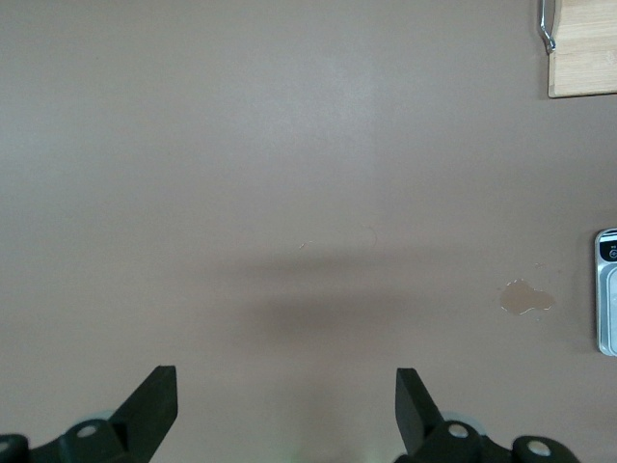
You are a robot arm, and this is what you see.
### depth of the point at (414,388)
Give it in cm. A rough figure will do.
Roughly 13 centimetres.

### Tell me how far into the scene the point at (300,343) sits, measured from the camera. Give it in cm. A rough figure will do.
Roughly 63 centimetres.

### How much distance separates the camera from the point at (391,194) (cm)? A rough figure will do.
Roughly 58 centimetres.

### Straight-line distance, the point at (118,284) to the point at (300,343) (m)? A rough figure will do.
Roughly 0.32 metres.

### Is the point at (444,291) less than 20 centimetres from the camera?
No.

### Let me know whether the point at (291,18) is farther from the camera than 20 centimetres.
Yes.

